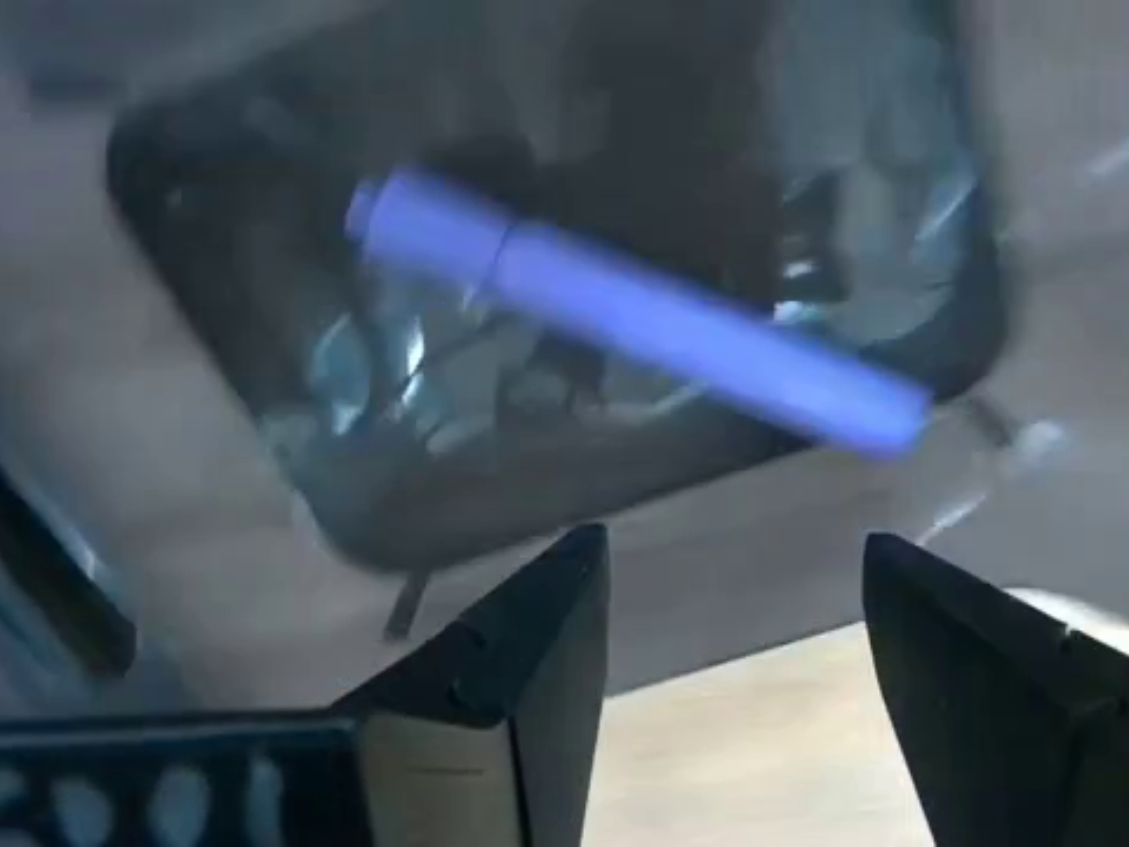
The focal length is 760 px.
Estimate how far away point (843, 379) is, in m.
0.173
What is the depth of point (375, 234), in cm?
16.0
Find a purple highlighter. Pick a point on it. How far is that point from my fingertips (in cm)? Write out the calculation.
Where the fingertips would meet: pixel (747, 563), depth ≈ 11.0 cm
Purple highlighter: pixel (426, 227), depth ≈ 16.1 cm
Ahead = object depth - fingertip depth = 16.1 - 11.0 = 5.1 cm
Right of the fingertips ≈ -6.3 cm
Down from the fingertips ≈ -6.2 cm
Straight-line distance = sqrt(ahead^2 + right^2 + down^2) = sqrt(5.1^2 + (-6.3)^2 + (-6.2)^2) = 10.2 cm
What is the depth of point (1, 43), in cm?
14.5
